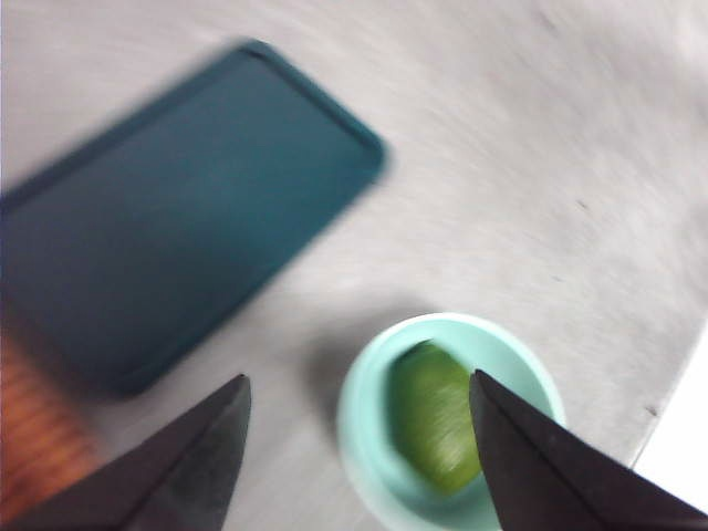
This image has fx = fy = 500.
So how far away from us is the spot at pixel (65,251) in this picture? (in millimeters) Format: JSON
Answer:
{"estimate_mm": 323}
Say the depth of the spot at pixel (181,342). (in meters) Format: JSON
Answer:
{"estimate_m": 0.312}
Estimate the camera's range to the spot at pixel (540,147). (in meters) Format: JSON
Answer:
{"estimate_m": 0.421}
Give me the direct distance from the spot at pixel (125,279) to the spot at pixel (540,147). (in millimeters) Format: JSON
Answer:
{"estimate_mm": 333}
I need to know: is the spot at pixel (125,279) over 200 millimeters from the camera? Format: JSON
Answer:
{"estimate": true}
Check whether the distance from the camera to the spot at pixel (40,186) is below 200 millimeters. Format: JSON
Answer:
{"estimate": false}
